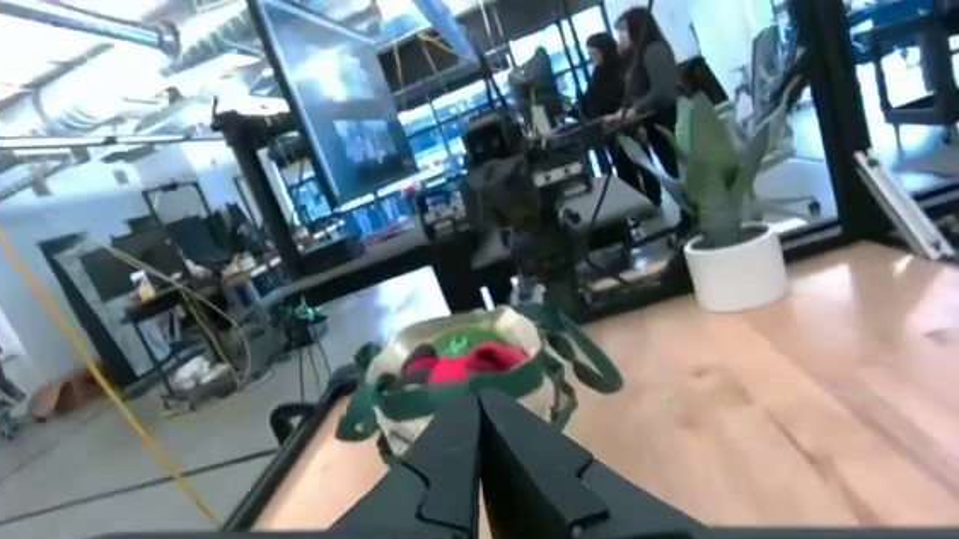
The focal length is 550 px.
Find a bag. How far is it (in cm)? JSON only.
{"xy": [389, 410], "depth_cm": 35.4}
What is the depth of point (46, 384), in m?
5.54
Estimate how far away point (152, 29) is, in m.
4.31
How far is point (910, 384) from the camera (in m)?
0.40
